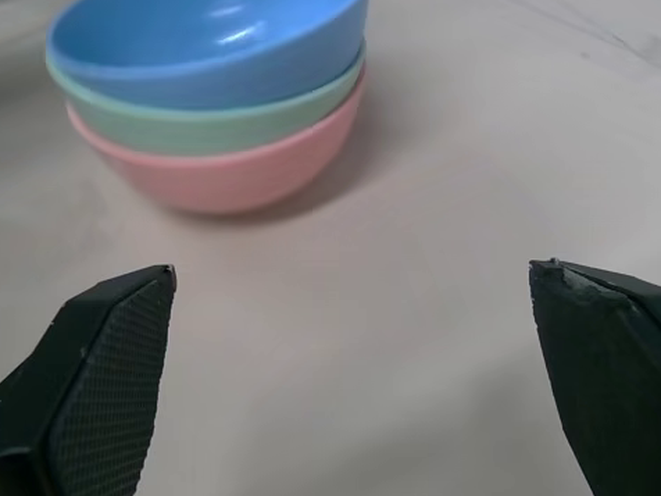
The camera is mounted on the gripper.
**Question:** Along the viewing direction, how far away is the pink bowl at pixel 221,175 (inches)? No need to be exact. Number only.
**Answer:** 8

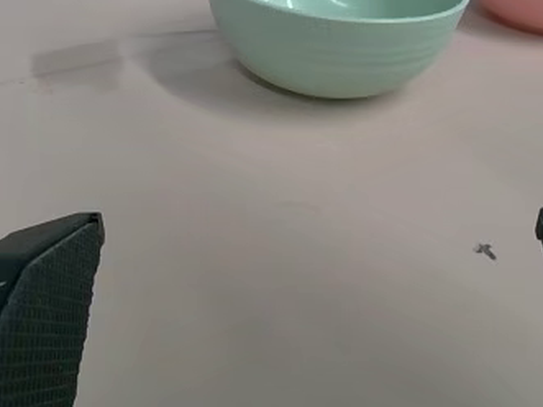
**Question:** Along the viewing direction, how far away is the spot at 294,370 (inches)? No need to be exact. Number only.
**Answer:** 7

